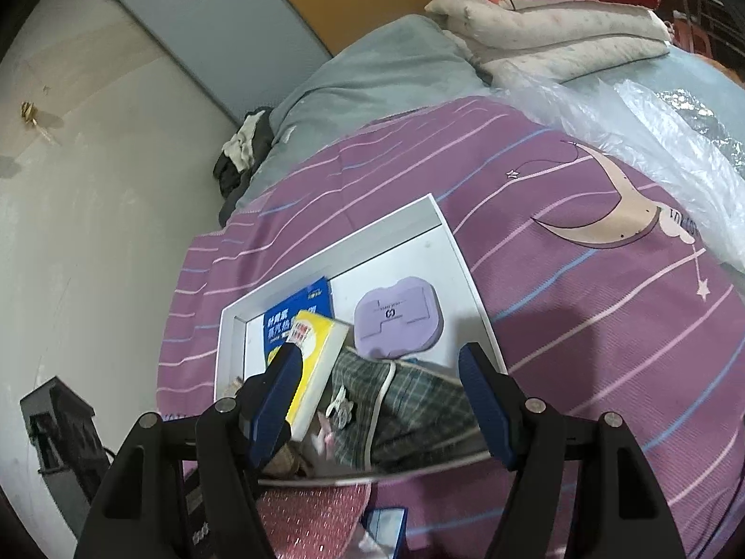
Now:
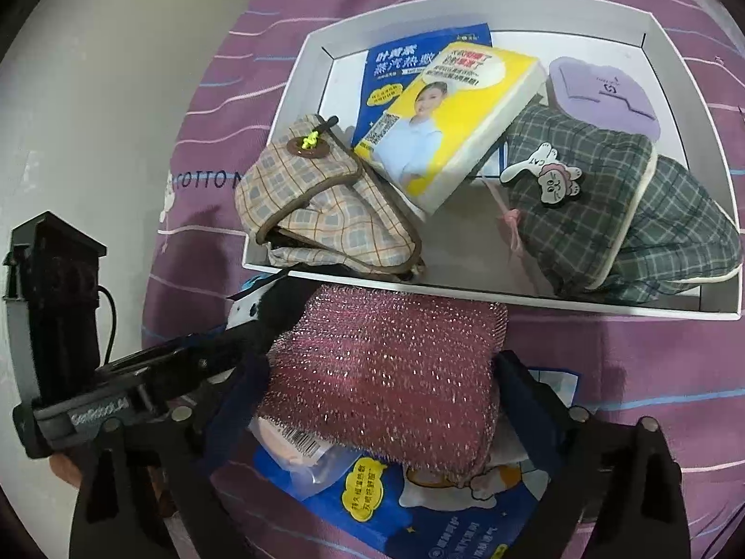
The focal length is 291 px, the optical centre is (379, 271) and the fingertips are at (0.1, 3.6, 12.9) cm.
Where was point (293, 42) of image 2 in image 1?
[216, 311]
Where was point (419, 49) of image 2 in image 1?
[289, 312]
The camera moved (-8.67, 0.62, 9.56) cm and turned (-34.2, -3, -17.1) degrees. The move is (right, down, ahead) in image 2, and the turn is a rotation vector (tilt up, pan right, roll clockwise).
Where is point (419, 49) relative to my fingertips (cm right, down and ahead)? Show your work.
Same point in image 1: (289, 312)
Lens distortion: too large to triangulate
Depth by eye ~ 15.5 cm
Right of the camera ~ 2.7 cm
Down from the camera ~ -15.1 cm
Offset = (right, down, depth) - fingertips = (2.7, -15.1, 15.5) - (0.1, 3.6, 12.9) = (2.6, -18.7, 2.6) cm
Between the fingers? no
